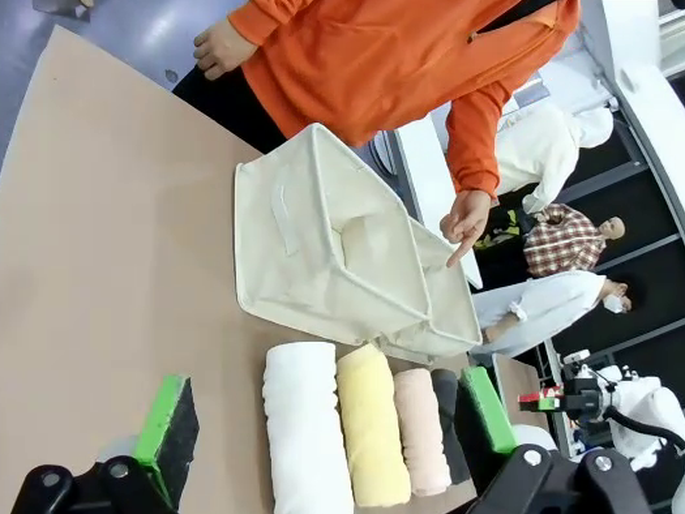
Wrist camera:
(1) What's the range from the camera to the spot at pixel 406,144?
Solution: 159.6 centimeters.
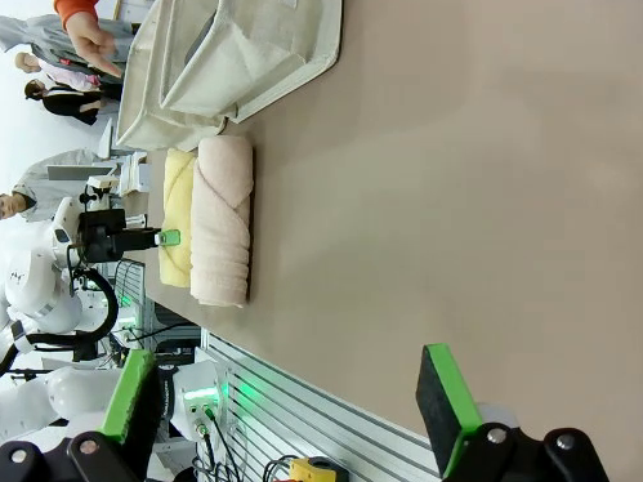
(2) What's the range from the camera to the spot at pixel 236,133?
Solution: 66.2 centimeters.
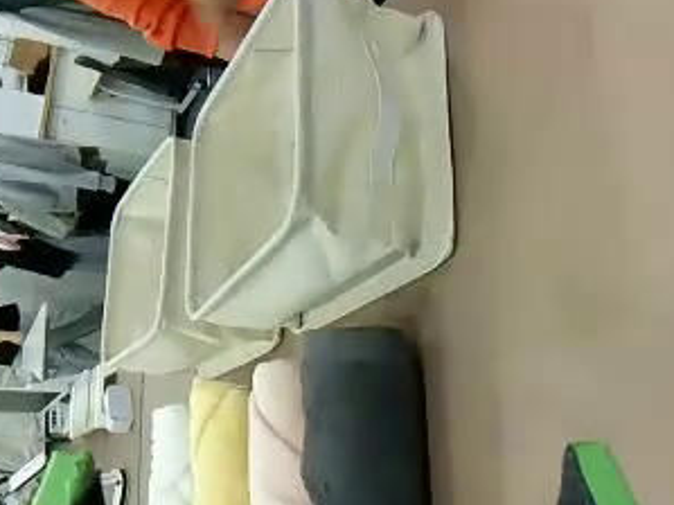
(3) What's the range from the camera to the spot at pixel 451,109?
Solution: 61.4 centimeters.
